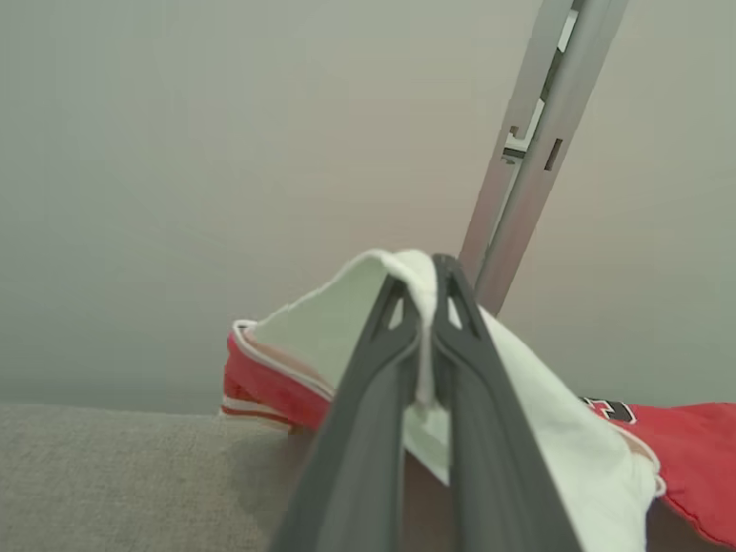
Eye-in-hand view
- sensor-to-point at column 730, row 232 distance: 53.4 centimetres.
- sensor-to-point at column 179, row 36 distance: 36.6 centimetres.
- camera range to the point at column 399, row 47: 38.7 centimetres.
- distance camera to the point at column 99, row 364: 51.5 centimetres.
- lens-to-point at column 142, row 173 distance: 42.1 centimetres.
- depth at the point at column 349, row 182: 44.6 centimetres.
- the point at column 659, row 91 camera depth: 43.2 centimetres.
